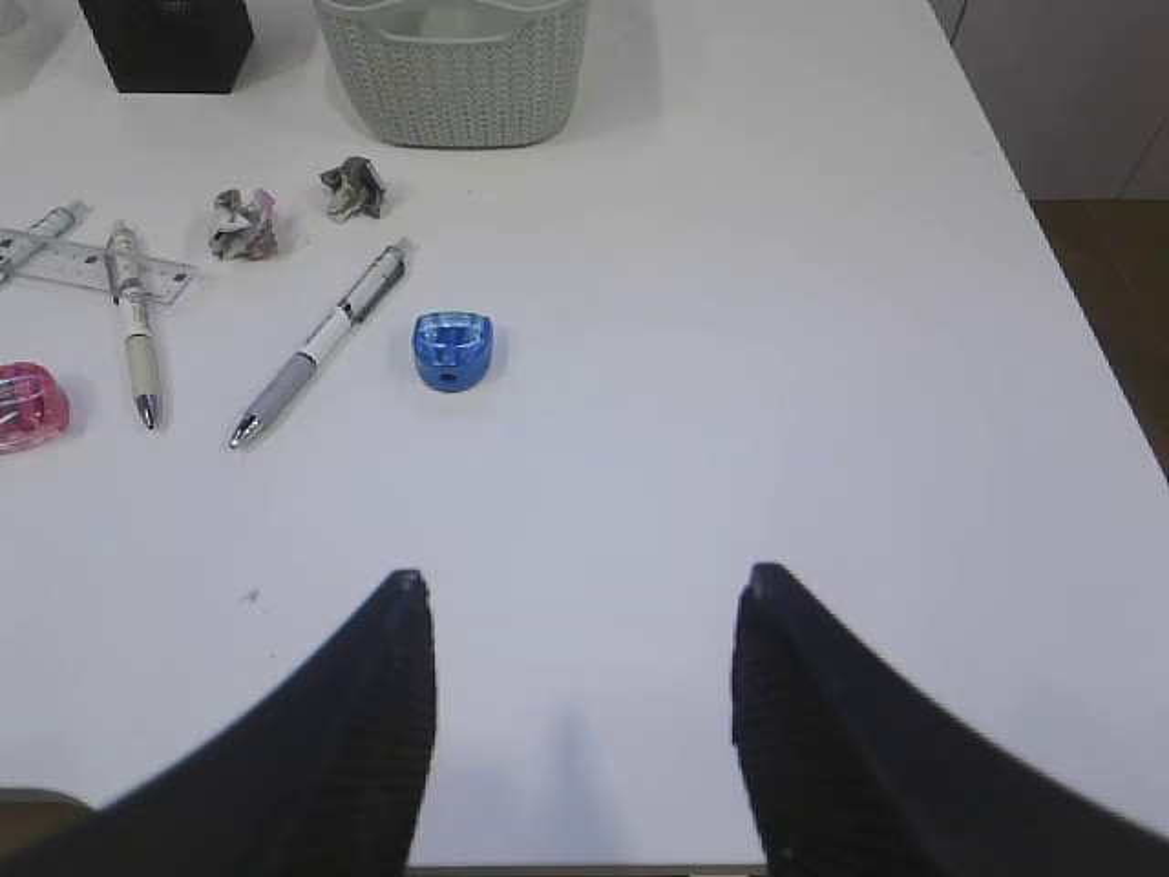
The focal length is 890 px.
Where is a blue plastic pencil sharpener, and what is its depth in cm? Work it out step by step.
Pixel: (452, 348)
Edges: (413, 351), (492, 351)
Apparent size = 492 - 413 = 79 px
True size ≈ 3.6 cm
Distance from the camera = focal length · true size / apparent size = 890 · 3.6 / 79 = 40.6 cm
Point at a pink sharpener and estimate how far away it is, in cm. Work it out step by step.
Pixel: (22, 402)
Edges: (35, 364), (35, 444)
Apparent size = 444 - 364 = 80 px
True size ≈ 3.7 cm
Distance from the camera = focal length · true size / apparent size = 890 · 3.7 / 80 = 41.2 cm
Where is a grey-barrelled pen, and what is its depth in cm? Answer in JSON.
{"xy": [316, 344], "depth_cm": 43.0}
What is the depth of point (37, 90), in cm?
57.6
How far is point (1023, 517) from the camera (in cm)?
38.4
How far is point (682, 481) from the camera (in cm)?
39.4
